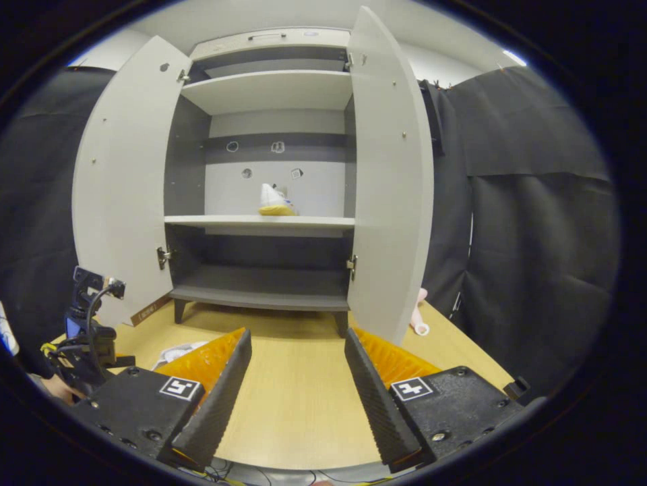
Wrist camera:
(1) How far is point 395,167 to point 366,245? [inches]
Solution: They're about 6.5 inches apart.
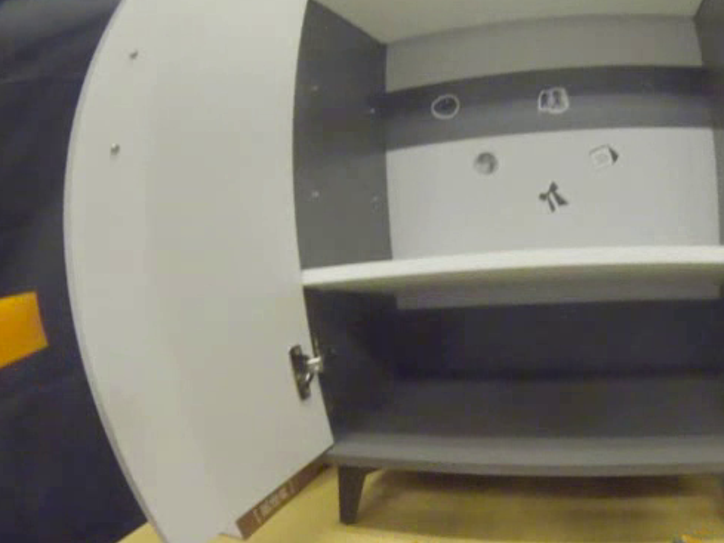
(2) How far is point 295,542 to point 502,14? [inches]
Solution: They're about 34.1 inches apart.
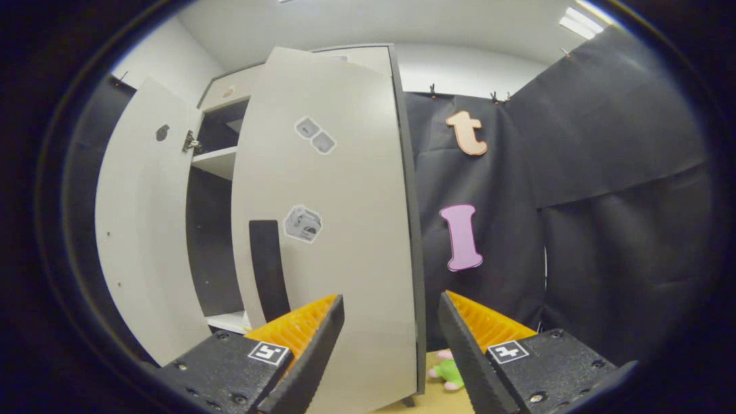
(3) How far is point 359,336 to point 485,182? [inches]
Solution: They're about 31.7 inches apart.
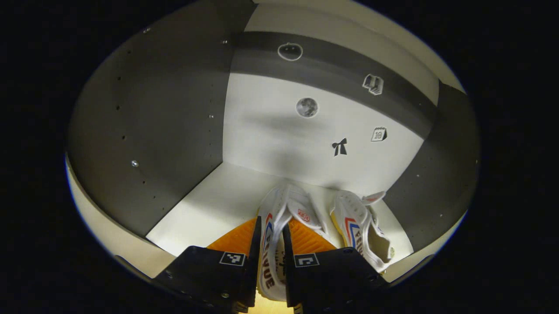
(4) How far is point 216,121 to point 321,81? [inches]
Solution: They're about 8.4 inches apart.
